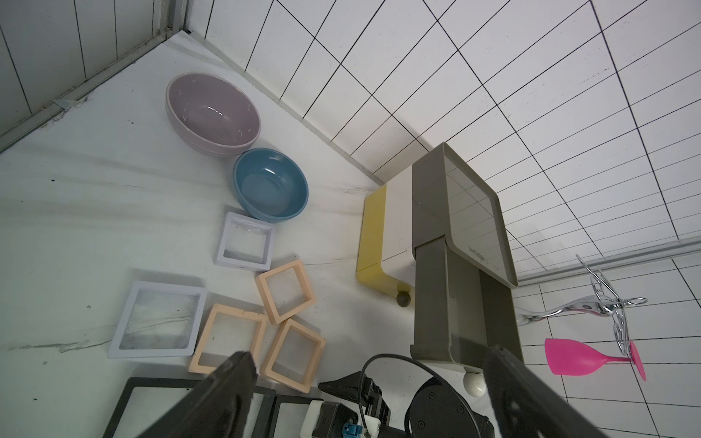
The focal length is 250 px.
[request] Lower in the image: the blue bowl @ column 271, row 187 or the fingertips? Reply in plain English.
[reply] The fingertips are lower in the image.
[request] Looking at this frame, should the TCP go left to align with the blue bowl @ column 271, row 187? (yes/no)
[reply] Yes
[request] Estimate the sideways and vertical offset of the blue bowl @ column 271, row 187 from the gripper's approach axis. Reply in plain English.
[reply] The sideways and vertical offset from the gripper's axis to the blue bowl @ column 271, row 187 is 154 mm left and 57 mm down.
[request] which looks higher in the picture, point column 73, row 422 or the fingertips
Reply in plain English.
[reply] The fingertips are higher in the picture.
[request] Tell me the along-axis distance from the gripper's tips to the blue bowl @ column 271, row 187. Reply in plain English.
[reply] Depth-wise, along the approach, the blue bowl @ column 271, row 187 lies in front of the fingers by 339 mm.
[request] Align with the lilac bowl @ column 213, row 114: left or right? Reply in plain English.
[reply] The lateral correction needed for the lilac bowl @ column 213, row 114 is to the left.
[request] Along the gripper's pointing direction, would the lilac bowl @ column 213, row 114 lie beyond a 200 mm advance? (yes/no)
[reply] Yes
